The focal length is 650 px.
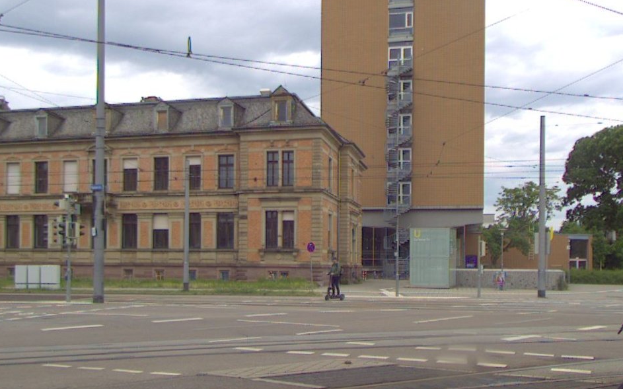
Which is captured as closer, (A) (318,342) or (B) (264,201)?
(A) (318,342)

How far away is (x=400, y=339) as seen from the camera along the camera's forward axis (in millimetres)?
12623

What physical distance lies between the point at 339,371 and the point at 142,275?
119 ft

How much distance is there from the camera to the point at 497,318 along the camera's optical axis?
1731 cm

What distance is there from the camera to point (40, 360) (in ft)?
30.7

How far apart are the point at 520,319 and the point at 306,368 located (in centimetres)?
988

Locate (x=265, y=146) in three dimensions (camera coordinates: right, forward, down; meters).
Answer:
(-3.32, 47.14, -3.25)

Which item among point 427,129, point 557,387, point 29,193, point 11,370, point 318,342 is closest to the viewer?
point 557,387

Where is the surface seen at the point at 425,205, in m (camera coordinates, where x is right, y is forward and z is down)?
(12.50, 71.93, 1.19)

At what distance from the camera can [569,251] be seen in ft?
240

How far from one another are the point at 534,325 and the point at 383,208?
57617 mm

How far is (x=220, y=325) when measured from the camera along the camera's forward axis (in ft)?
48.5

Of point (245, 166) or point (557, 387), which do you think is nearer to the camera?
point (557, 387)

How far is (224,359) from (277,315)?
24.2ft

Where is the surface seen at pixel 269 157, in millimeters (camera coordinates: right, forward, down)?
(-3029, 46920, -2506)

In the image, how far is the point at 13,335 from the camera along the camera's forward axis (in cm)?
1220

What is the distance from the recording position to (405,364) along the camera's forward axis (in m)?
9.38

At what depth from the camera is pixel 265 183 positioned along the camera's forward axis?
46.4 m

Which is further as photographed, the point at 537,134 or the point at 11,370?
the point at 537,134

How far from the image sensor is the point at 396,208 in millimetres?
72393

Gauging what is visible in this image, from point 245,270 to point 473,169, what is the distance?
111ft

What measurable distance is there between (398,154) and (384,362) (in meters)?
64.4

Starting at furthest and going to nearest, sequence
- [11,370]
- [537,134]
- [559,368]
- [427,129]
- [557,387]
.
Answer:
[427,129]
[537,134]
[559,368]
[11,370]
[557,387]
